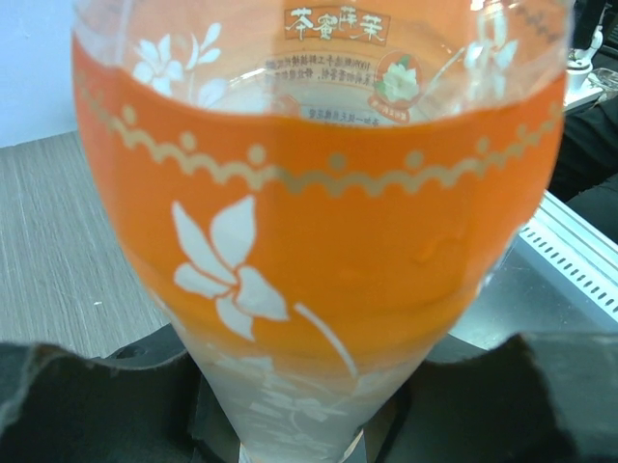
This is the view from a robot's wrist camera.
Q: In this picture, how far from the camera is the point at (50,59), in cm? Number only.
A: 59
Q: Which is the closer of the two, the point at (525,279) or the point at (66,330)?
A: point at (66,330)
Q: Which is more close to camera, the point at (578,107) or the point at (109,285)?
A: point at (109,285)
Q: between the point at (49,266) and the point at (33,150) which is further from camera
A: point at (33,150)
